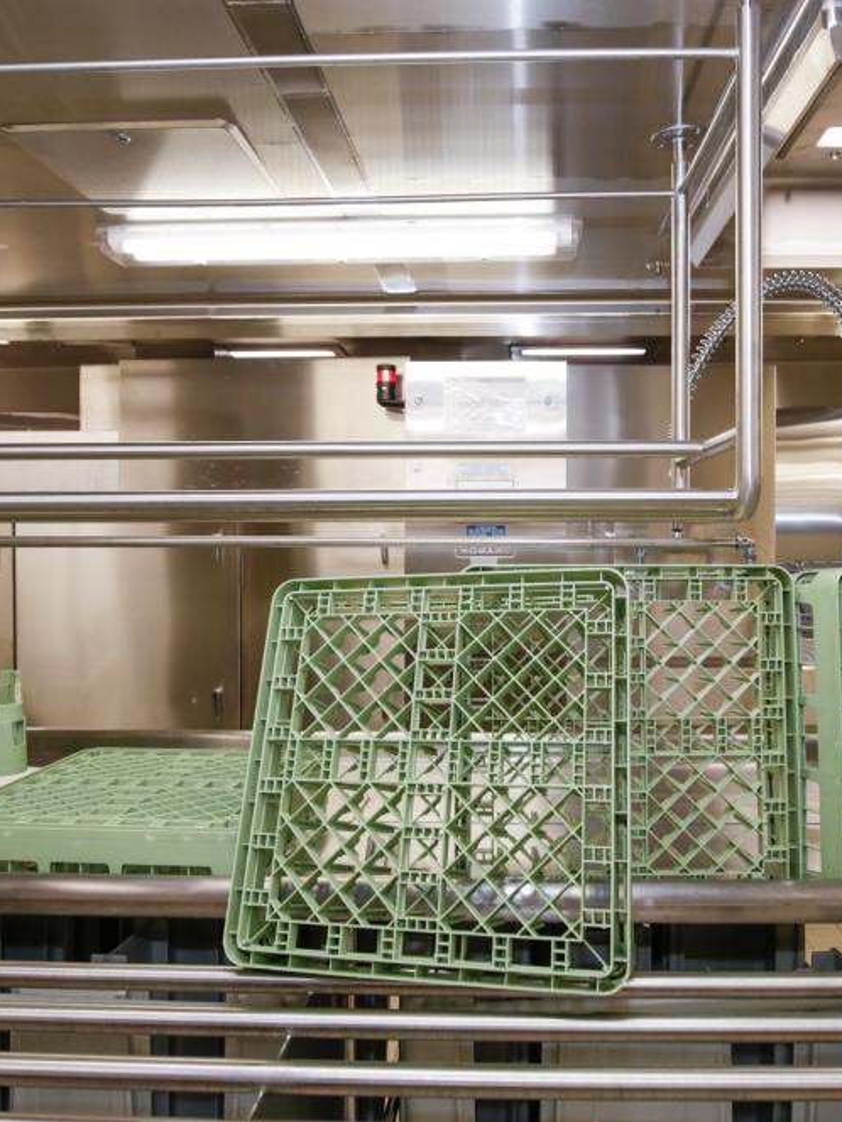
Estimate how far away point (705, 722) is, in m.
0.942
